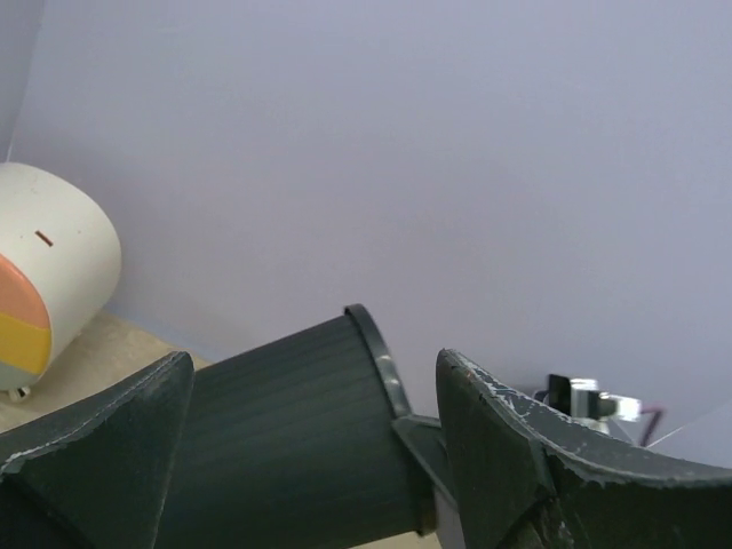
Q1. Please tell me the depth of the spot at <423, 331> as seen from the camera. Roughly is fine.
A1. 82 cm.

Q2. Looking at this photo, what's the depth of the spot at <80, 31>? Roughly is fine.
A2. 57 cm.

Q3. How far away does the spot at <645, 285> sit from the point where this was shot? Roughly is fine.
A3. 76 cm.

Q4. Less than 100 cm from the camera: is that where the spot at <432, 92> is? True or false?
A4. True.

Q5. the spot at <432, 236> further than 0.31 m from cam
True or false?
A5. True.

